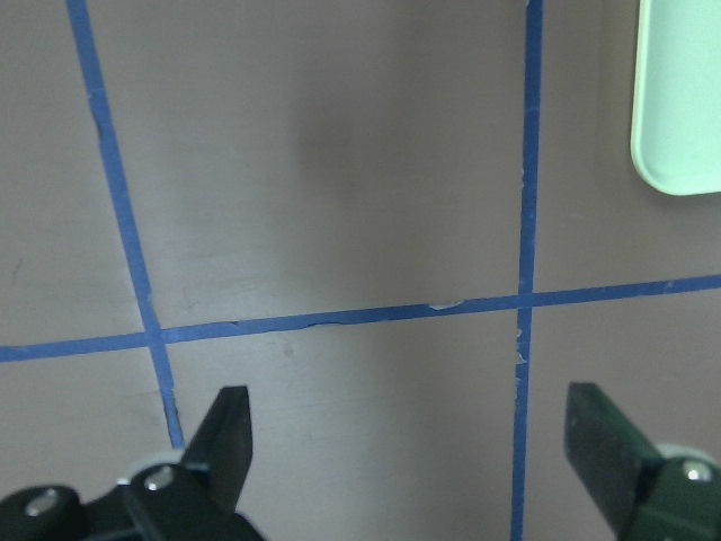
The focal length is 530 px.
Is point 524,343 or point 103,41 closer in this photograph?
point 103,41

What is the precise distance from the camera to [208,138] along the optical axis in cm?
29.3

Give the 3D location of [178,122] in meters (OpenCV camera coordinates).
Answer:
(-0.105, -0.080, 0.289)

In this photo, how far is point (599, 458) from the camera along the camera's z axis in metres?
0.12

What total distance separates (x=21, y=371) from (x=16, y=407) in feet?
0.09

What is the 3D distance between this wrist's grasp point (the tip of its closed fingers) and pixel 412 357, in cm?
19.3

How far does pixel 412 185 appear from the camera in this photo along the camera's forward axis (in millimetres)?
313

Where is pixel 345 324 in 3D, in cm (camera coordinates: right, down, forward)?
(-1.6, 3.5, 33.8)

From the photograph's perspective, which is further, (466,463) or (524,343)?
(466,463)

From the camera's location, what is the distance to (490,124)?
30.6 cm

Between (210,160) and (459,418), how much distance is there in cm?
23.7

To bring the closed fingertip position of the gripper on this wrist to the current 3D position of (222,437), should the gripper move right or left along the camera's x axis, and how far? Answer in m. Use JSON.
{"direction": "left", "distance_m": 0.044}

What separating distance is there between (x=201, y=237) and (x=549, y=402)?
26.1 cm

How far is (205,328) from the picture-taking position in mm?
330

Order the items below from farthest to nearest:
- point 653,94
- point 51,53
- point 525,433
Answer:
point 525,433, point 653,94, point 51,53

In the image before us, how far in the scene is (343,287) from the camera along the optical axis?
330 mm

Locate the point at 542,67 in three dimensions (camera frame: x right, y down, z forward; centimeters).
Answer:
(9.8, -11.4, 29.8)

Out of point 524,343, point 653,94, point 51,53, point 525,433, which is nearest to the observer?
point 51,53

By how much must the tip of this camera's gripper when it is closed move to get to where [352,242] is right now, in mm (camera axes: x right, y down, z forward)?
(-22, -54, 162)

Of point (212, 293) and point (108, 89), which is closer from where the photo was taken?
point (108, 89)

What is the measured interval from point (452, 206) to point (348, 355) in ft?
0.38

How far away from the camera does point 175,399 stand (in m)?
0.34

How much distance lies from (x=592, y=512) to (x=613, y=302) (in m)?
0.18

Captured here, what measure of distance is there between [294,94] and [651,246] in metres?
0.24

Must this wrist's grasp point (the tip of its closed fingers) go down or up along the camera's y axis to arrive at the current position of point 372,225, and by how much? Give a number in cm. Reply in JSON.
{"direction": "up", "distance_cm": 6.4}

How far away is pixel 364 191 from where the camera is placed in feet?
1.02

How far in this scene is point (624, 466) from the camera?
0.11m
